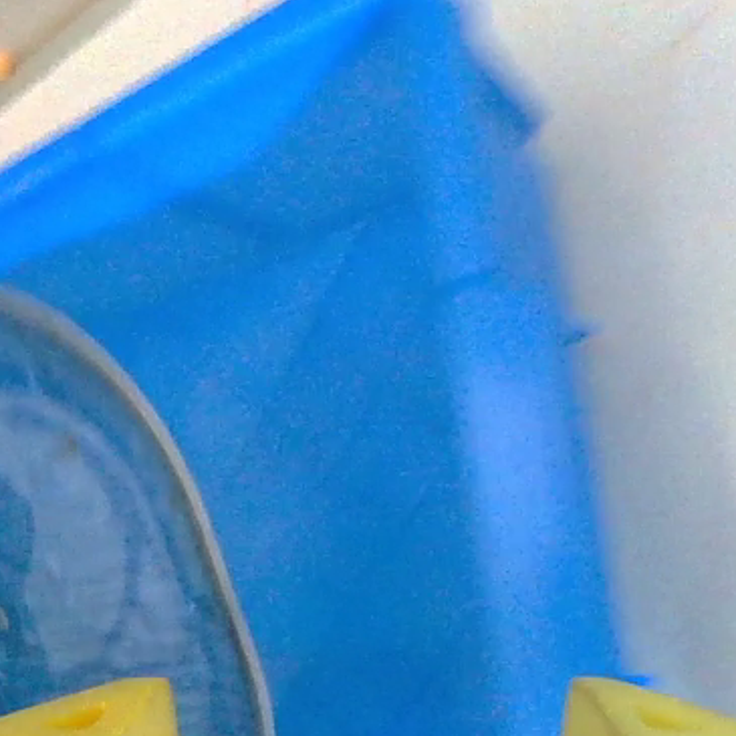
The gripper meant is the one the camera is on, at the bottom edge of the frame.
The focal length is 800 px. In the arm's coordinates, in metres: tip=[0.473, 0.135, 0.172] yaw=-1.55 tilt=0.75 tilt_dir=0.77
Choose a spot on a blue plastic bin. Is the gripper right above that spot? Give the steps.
Blue plastic bin: at (297, 232)
Going straight down, the gripper lands at: (538, 638)
Error right in the picture ~ -0.118 m
Error up in the picture ~ 0.115 m
Picture right, in the arm's axes = (cos(yaw), sin(yaw)) = (cos(-1.55), sin(-1.55)) = (0.021, -1.000)
Picture up, in the arm's axes = (-sin(yaw), cos(yaw)) = (1.000, 0.021)
Move = error right * picture right + error up * picture up = -0.118 * (0.021, -1.000) + 0.115 * (1.000, 0.021) = (0.113, 0.120) m
New position = tip + move = (0.473, 0.135) + (0.113, 0.120) = (0.586, 0.255) m
Distance to move = sqrt(0.113**2 + 0.120**2) = 0.165 m
Lined up (within 0.02 m)? 0.165 >= 0.02, so no
